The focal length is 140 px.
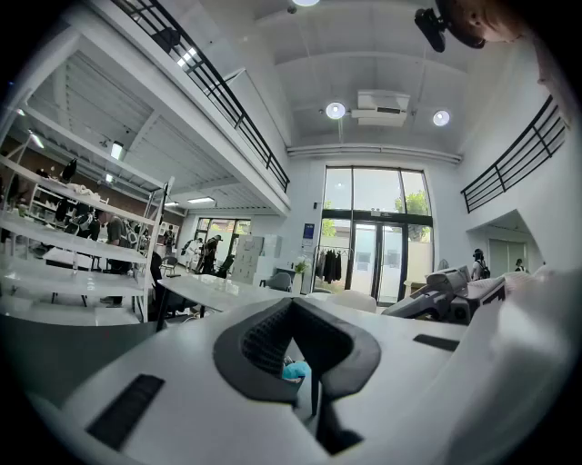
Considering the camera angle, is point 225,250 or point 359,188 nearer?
point 359,188

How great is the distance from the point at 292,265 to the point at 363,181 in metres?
3.623

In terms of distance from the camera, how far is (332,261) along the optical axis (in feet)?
11.088

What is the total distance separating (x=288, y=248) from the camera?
4.118m

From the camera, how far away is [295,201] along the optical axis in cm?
444.9

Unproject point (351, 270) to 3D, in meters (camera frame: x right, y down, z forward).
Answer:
(1.740, 1.085, 3.675)

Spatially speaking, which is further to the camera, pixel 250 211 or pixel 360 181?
pixel 250 211

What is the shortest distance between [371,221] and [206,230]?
6.509 meters

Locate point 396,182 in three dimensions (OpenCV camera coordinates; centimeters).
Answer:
(353.4, -169.4, 380.5)

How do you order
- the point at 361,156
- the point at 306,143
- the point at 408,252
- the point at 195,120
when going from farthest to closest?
the point at 306,143
the point at 361,156
the point at 408,252
the point at 195,120

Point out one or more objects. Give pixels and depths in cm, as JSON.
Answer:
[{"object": "table", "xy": [226, 291], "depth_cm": 95.7}]

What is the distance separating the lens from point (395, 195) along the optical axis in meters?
3.724

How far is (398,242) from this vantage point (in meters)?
3.432

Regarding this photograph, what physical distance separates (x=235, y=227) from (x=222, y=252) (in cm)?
116.3

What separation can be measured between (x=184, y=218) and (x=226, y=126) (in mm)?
5701

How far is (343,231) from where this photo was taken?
3996 mm

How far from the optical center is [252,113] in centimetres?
256.7

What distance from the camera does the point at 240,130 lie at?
2.292 meters
